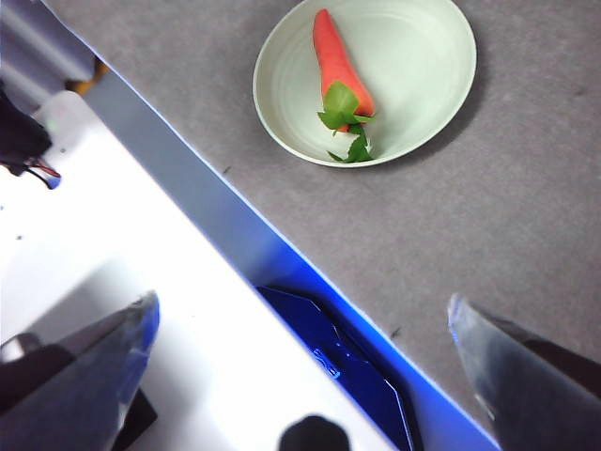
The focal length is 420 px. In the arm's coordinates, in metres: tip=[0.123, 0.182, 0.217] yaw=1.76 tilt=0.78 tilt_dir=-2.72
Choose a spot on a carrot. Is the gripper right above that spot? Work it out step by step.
Carrot: pixel (336, 68)
Going straight down, the gripper lands at: (364, 357)
Offset right in the image ~ -0.011 m
Offset up in the image ~ 0.244 m
Image right, in the arm's axes = (cos(yaw), sin(yaw)) = (cos(1.76), sin(1.76)) = (-0.188, 0.982)
Image up, in the arm's axes = (-sin(yaw), cos(yaw)) = (-0.982, -0.188)
Move = offset right * image right + offset up * image up = -0.011 * (-0.188, 0.982) + 0.244 * (-0.982, -0.188) = (-0.238, -0.057) m
New position = tip + move = (0.123, 0.182) + (-0.238, -0.057) = (-0.115, 0.125) m
Length of the move = sqrt((-0.238)**2 + (-0.057)**2) = 0.245 m
Lined up (within 0.02 m)? 0.245 >= 0.02, so no
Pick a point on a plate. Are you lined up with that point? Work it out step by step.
Plate: pixel (409, 47)
Going straight down, the gripper lands at: (364, 357)
Offset right in the image ~ 0.055 m
Offset up in the image ~ 0.278 m
Image right, in the arm's axes = (cos(yaw), sin(yaw)) = (cos(1.76), sin(1.76)) = (-0.188, 0.982)
Image up, in the arm's axes = (-sin(yaw), cos(yaw)) = (-0.982, -0.188)
Move = offset right * image right + offset up * image up = 0.055 * (-0.188, 0.982) + 0.278 * (-0.982, -0.188) = (-0.283, 0.002) m
New position = tip + move = (0.123, 0.182) + (-0.283, 0.002) = (-0.160, 0.184) m
Length of the move = sqrt((-0.283)**2 + 0.002**2) = 0.283 m
Lined up (within 0.02 m)? 0.283 >= 0.02, so no
